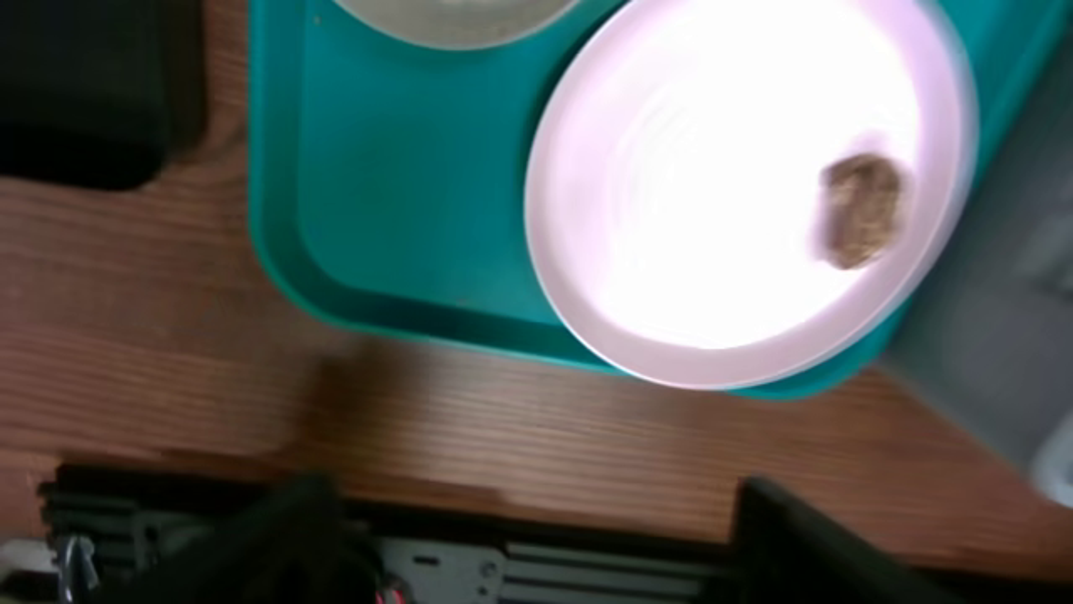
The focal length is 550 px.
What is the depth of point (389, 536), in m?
0.304
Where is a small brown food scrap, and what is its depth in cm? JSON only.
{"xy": [862, 178], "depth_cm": 23.9}
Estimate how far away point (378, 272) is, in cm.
26.0
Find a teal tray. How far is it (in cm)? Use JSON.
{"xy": [393, 124], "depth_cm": 23.1}
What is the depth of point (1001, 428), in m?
0.214
